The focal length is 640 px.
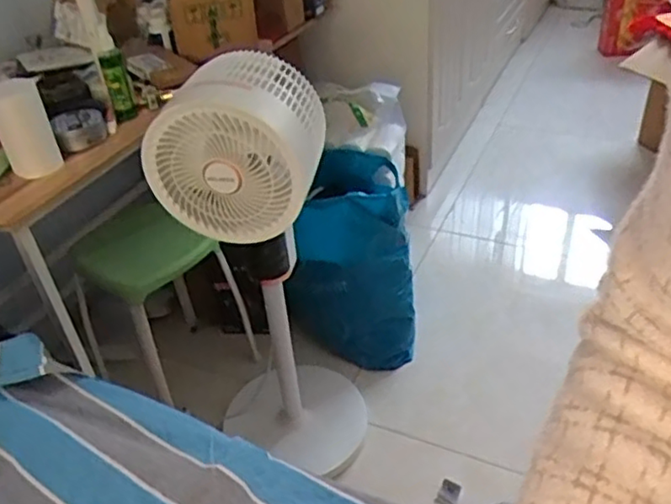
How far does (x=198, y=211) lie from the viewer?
100.5cm

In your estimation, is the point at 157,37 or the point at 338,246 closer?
the point at 157,37

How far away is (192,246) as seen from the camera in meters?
1.353

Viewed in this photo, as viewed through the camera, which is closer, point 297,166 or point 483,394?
point 297,166

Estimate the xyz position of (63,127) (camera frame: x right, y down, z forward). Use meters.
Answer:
(-0.439, -0.201, 1.033)

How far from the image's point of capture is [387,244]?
5.105 feet

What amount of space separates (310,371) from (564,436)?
3.921 feet

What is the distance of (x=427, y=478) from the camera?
134.8 centimetres

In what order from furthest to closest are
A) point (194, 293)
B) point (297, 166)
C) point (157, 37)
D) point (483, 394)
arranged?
point (194, 293) > point (483, 394) > point (157, 37) > point (297, 166)

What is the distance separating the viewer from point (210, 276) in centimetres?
163.8

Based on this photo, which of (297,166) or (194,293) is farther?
(194,293)

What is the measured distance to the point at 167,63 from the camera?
129.2cm

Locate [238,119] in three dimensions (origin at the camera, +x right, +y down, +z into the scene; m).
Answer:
(-0.136, -0.186, 0.899)

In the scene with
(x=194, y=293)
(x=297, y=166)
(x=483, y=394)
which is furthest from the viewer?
(x=194, y=293)

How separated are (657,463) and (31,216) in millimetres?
874

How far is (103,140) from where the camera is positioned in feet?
3.533

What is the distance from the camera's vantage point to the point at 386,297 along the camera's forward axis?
1.591 meters

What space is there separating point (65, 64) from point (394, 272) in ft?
2.823

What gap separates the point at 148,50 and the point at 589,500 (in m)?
1.225

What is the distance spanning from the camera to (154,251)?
134.9 cm

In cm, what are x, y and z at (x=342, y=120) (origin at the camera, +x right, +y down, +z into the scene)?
(1.8, -35.0, 170.4)

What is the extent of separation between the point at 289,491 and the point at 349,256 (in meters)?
0.971

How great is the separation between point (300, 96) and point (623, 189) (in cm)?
190.9
